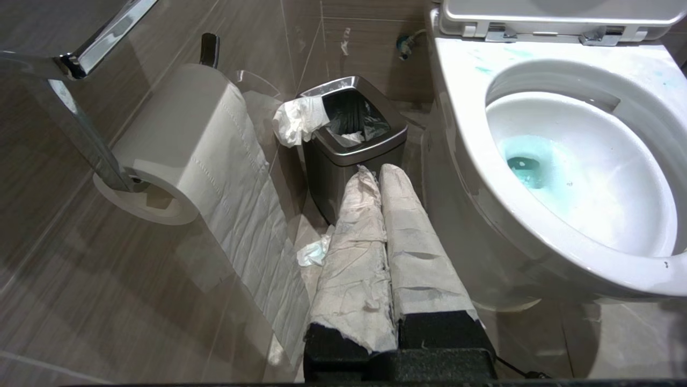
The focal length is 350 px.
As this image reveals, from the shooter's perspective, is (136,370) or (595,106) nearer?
(136,370)

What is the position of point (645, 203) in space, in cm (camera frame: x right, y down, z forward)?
(45.9, 1.1, 52.3)

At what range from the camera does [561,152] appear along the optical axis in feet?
2.199

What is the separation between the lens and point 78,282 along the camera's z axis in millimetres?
250

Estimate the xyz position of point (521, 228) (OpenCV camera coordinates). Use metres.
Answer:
(0.212, 0.037, 0.409)

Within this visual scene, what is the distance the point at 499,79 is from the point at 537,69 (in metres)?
0.083

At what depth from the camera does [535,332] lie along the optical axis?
2.382ft

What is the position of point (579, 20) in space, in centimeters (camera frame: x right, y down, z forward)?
(40.9, -30.3, 59.6)

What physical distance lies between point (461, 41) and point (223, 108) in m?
0.543

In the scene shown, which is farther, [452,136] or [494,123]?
[494,123]

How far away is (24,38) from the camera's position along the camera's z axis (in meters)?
0.152

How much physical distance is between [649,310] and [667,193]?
395mm

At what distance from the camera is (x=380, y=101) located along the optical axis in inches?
29.21

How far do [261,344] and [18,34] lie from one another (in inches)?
24.78

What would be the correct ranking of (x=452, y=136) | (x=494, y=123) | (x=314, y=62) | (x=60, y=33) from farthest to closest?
1. (x=314, y=62)
2. (x=494, y=123)
3. (x=452, y=136)
4. (x=60, y=33)

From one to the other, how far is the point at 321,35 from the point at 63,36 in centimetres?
96.0

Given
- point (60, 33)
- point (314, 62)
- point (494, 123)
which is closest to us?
point (60, 33)

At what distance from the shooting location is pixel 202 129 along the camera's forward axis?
0.755 feet

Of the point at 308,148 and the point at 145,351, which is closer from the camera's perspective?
the point at 145,351

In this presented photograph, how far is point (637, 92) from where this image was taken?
0.565m

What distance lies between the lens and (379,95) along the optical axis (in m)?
0.751

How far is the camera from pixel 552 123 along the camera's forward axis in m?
0.669

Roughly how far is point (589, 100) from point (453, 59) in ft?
0.860
